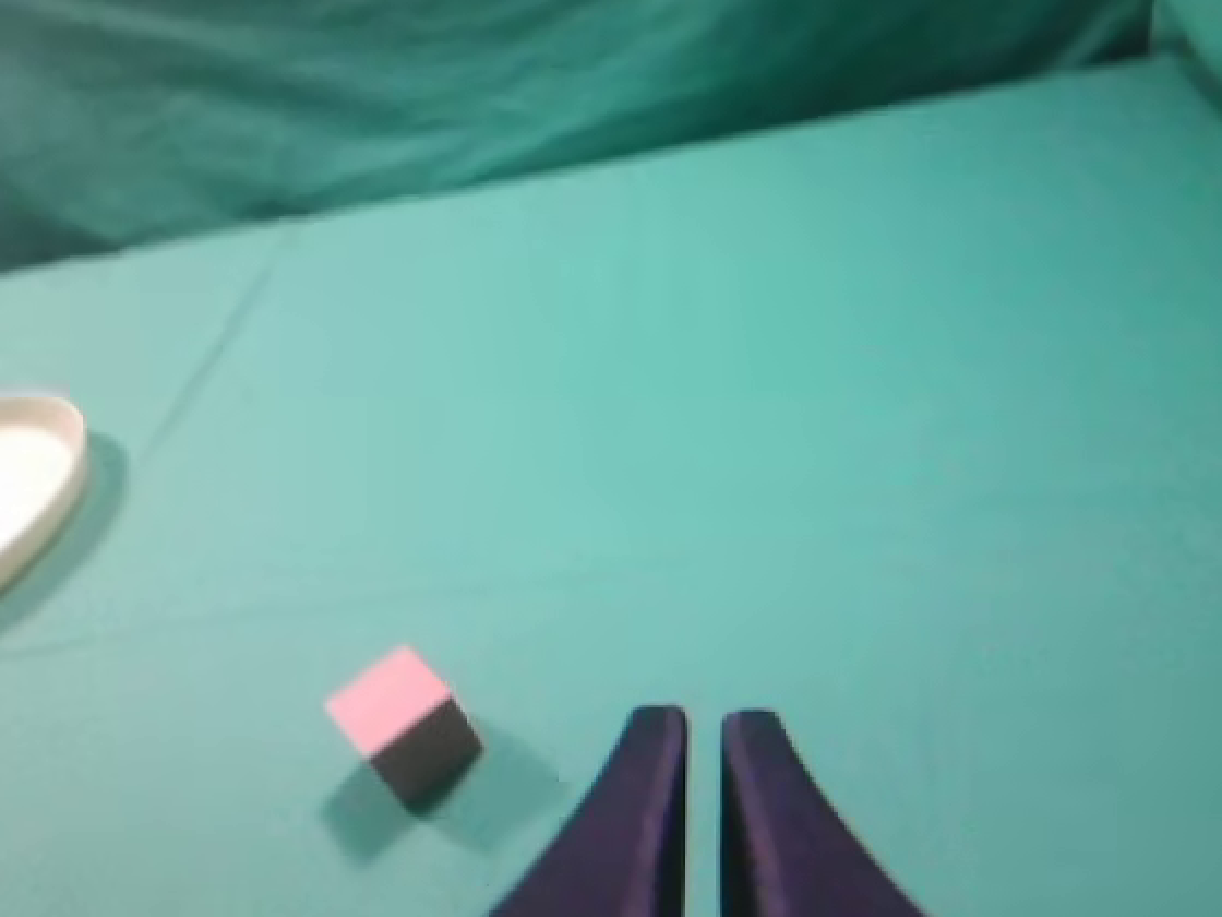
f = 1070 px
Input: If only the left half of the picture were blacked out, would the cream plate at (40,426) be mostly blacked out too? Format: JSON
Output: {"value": "yes"}
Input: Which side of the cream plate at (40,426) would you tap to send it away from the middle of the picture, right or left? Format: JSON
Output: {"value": "right"}
